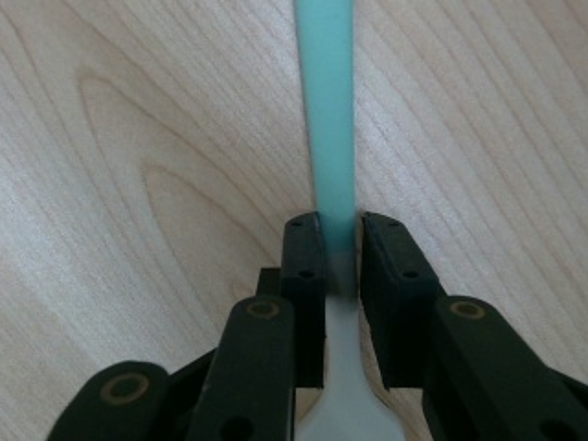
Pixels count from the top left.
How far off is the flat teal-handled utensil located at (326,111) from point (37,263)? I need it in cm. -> Roughly 8.7 cm
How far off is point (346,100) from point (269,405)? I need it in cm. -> Roughly 7.3 cm
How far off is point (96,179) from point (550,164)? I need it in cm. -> Roughly 12.2 cm
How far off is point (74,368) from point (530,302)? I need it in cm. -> Roughly 13.0 cm
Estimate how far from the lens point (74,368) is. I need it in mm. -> Roughly 114 mm
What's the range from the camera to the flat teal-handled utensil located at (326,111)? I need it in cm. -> Roughly 10.0 cm
